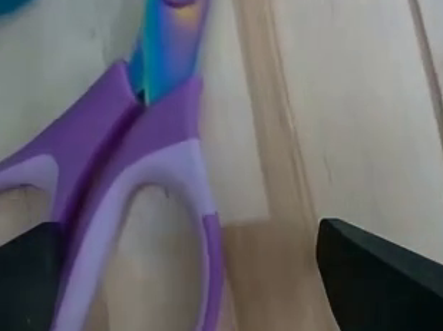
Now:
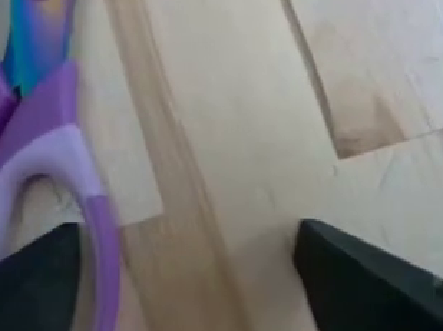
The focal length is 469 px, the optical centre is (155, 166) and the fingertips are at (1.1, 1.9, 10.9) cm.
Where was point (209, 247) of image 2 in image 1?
[309, 255]
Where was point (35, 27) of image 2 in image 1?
[167, 36]
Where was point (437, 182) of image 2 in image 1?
out of view
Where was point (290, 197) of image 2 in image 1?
[396, 217]
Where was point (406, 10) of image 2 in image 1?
out of view
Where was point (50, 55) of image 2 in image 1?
[180, 66]
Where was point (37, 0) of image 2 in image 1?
[173, 8]
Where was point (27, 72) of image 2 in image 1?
[155, 81]
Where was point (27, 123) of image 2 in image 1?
[150, 133]
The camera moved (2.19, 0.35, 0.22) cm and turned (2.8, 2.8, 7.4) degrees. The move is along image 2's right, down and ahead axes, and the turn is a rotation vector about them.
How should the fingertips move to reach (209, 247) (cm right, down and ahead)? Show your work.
Same point in image 1: (309, 255)
Lens distortion: small
With the camera's turn undone = (309, 255) rotated by (-2.8, -2.8, -7.4) degrees = (297, 258)
Disparity in x = 297 - 209 = 88 px
Pixels from centre = 297 - 155 = 142 px
Depth = (focal length * move right - pixels from centre * move ahead) / disparity = (469 * 2.19 - 142 * 0.22) / 88 = (1027.11 - 31.24) / 88 = 995.87 / 88 = 11.3 cm
Right of the camera = (x - centre x) * depth / focal length = (209 - 155) * 11.3 / 469 = 1.3 cm
Down from the camera = (y - centre y) * depth / focal length = (247 - 166) * 11.3 / 469 = 2.0 cm
Offset = (right, down, depth) - fingertips = (1.3, 2.0, 11.3) - (1.1, 1.9, 10.9) = (0.2, 0.1, 0.4) cm
If I closed now, would that point be between the fingertips? yes
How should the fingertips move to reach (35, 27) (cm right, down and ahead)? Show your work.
Same point in image 1: (167, 36)
Lens distortion: small
With the camera's turn undone = (167, 36) rotated by (-2.8, -2.8, -7.4) degrees = (129, 61)
Disparity in x = 129 - 35 = 94 px
Pixels from centre = 129 - 155 = -26 px
Depth = (focal length * move right - pixels from centre * move ahead) / disparity = (469 * 2.19 - (-26) * 0.22) / 94 = (1027.11 - (-5.72)) / 94 = 1032.83 / 94 = 11.0 cm
Right of the camera = (x - centre x) * depth / focal length = (35 - 155) * 11.0 / 469 = -2.8 cm
Down from the camera = (y - centre y) * depth / focal length = (27 - 166) * 11.0 / 469 = -3.3 cm
Offset = (right, down, depth) - fingertips = (-2.8, -3.3, 11.0) - (1.1, 1.9, 10.9) = (-3.9, -5.2, 0.1) cm
If I closed now, would that point be between the fingertips? no
